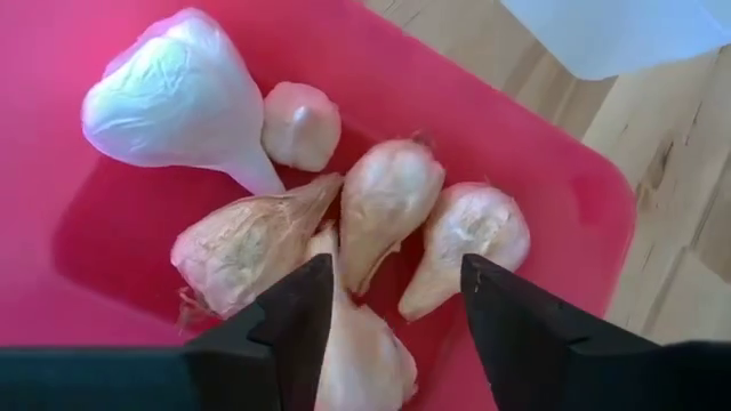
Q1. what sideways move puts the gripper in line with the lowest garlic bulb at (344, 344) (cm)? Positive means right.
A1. -1.8

